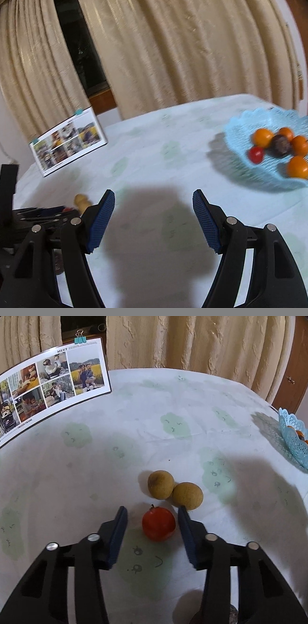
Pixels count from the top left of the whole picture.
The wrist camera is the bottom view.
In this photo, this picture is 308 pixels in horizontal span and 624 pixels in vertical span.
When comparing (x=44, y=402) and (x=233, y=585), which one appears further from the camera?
(x=44, y=402)

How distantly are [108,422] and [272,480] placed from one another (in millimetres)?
268

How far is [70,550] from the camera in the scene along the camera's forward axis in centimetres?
6.5

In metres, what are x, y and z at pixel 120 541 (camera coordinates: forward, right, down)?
(0.088, -0.023, 0.048)

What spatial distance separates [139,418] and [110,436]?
0.061m

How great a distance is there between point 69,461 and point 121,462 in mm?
67

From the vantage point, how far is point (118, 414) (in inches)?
8.96

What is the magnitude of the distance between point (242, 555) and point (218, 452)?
0.499ft

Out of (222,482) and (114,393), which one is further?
(114,393)

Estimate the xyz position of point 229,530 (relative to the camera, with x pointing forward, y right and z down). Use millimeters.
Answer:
(122, 75, 60)

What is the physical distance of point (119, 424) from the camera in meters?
0.210

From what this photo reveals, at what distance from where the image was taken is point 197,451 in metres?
0.185

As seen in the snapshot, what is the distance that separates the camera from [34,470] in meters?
0.145

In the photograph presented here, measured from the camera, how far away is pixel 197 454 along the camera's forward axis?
182 millimetres

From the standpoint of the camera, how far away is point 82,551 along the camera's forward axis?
0.202 feet

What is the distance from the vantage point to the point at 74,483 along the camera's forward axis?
142mm

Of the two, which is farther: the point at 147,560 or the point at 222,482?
the point at 222,482
